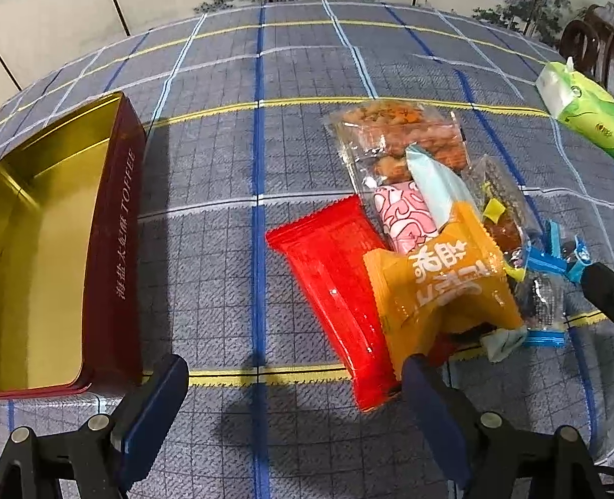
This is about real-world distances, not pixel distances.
The vector from the spot at <419, 454> to the spot at <386, 294> has a length of 8.8cm.
Measured from the camera, the toffee tin at <32, 255> is 19.1cm away.
The red packet at <328, 295> is at a depth of 15.7cm.
Of the spot at <386, 294> and the spot at <162, 266>, the one in front from the camera's view is the spot at <386, 294>.
Measured from the camera, the farther of the spot at <486, 385> and the spot at <33, 308> is the spot at <33, 308>.
Measured from the camera, the closer of the spot at <187, 309> and the spot at <97, 160> is the spot at <187, 309>.
The depth at the spot at <419, 454> is 12.6cm.
